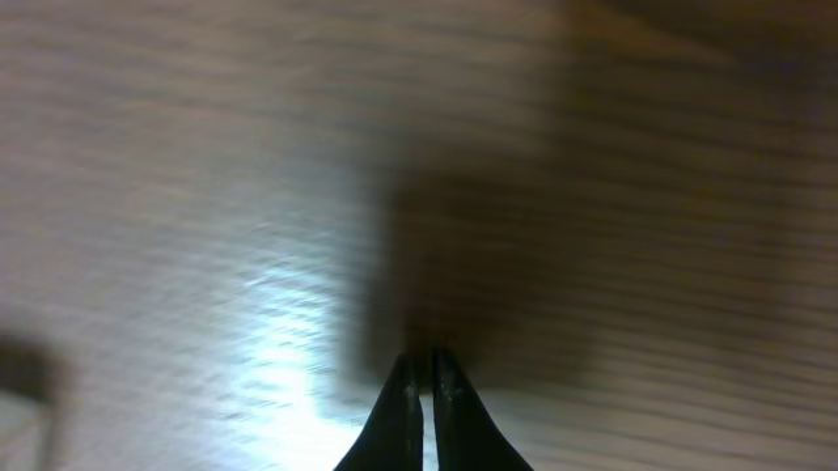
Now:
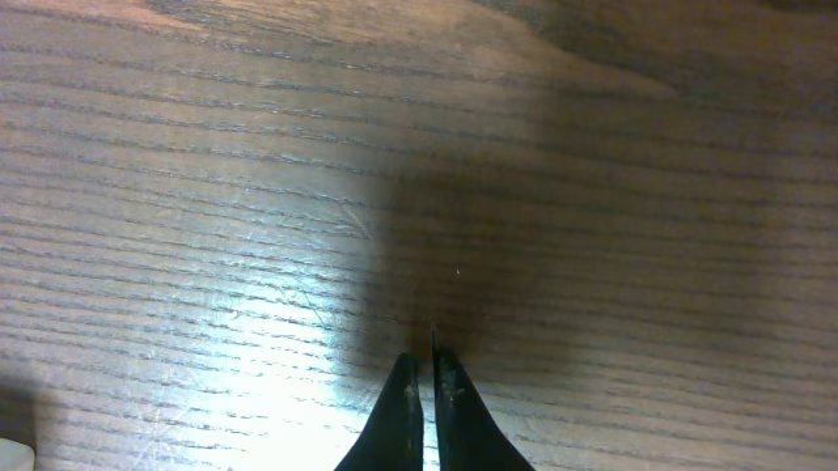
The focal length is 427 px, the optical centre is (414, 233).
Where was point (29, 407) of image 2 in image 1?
[38, 370]
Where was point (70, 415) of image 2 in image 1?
[83, 378]
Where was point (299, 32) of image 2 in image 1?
out of view
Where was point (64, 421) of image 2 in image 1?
[77, 385]
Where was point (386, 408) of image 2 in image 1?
on the gripper
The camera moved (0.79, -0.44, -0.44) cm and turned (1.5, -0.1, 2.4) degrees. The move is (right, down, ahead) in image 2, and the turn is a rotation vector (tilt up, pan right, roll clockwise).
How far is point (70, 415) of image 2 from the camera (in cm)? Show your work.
In image 1: (83, 378)
Lens distortion: small
Without the rotation = (83, 378) rotated by (-1.5, 0.1, -2.4) degrees = (88, 404)
Disparity in x = 88 - 70 = 18 px
Pixels from centre = 88 - 414 = -326 px
Depth = (focal length × move right - pixels from centre × move ahead) / disparity = (427 × 0.79 - (-326) × (-0.44)) / 18 = (337.33 - 143.44) / 18 = 193.89 / 18 = 10.8 cm
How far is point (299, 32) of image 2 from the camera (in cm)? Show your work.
In image 1: out of view, so can't triangulate
Estimated depth ≈ 9.1 cm
